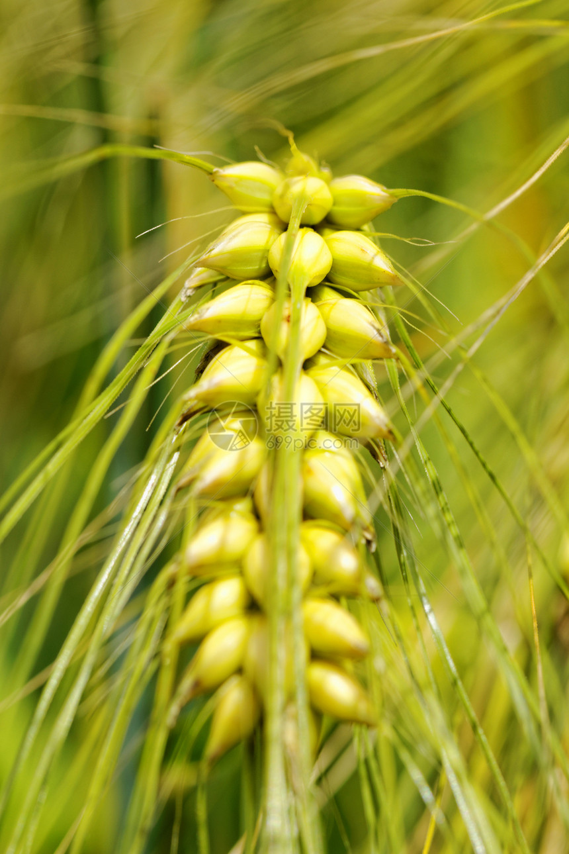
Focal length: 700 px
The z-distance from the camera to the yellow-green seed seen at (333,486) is 55 millimeters.
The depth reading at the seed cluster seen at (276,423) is 54 millimeters.
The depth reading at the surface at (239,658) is 54 millimeters.
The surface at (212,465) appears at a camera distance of 56 millimeters.
